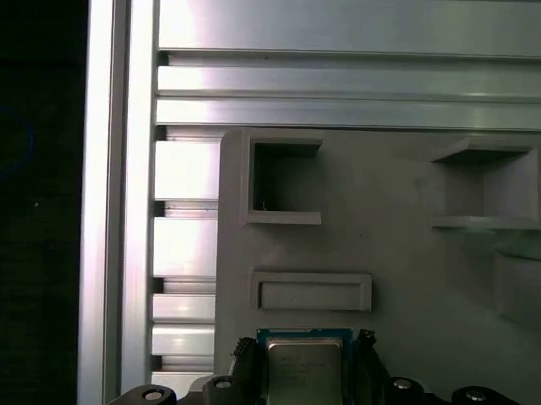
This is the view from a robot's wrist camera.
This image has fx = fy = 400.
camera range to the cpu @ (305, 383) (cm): 15
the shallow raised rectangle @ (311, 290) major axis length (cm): 6
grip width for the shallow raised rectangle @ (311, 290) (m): 0.02
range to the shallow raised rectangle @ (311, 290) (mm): 190
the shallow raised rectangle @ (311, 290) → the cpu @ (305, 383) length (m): 0.05
